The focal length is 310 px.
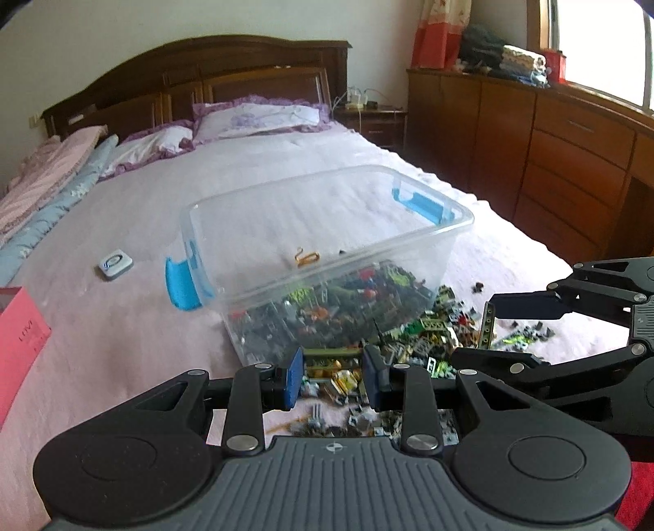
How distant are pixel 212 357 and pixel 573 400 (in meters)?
0.331

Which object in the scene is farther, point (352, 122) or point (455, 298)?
point (352, 122)

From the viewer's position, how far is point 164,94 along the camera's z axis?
135.9cm

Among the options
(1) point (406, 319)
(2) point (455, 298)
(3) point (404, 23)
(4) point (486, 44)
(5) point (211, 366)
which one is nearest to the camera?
(5) point (211, 366)

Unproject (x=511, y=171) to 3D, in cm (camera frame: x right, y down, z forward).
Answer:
(86.3, -52.8, 124.3)

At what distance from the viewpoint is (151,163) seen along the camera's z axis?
1150 millimetres

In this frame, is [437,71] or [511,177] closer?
[511,177]

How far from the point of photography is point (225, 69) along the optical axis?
1438 mm

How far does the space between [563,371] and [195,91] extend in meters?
1.978

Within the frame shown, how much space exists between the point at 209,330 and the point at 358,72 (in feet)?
6.625

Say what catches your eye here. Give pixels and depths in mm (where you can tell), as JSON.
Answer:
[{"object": "pink bedspread", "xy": [123, 327], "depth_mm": 350}, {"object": "clear tub", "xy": [327, 253]}]

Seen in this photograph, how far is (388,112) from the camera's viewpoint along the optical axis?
1614mm

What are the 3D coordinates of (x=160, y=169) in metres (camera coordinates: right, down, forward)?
(-0.694, -0.441, 1.024)

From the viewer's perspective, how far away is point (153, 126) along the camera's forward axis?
140.6cm

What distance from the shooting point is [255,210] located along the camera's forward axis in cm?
35.2

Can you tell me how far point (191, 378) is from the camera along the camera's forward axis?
8.9 cm

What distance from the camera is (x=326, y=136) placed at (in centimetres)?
124.4

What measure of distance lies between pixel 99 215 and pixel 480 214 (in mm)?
1037
